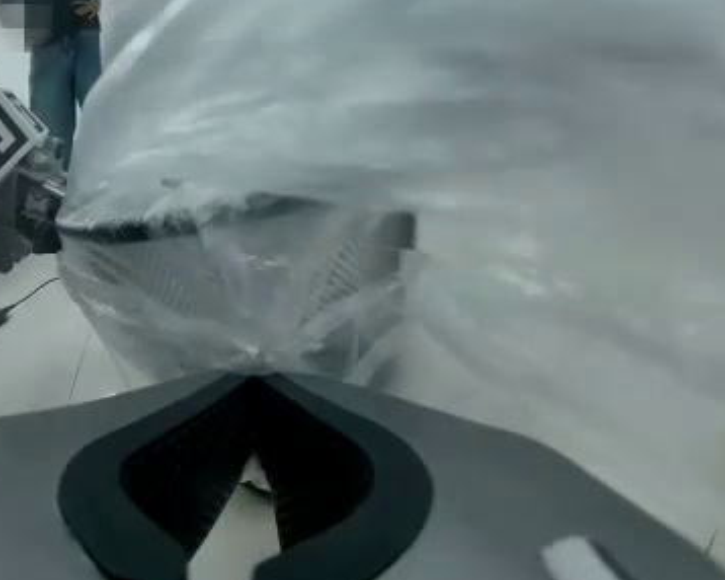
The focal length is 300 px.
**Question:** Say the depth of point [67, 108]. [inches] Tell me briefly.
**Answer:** It's about 31 inches away.

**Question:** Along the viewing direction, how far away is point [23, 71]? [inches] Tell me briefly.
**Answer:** It's 53 inches away.

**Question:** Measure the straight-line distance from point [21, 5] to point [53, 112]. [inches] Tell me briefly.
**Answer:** Roughly 23 inches.

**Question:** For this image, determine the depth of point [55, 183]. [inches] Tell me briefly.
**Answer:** Looks like 7 inches.

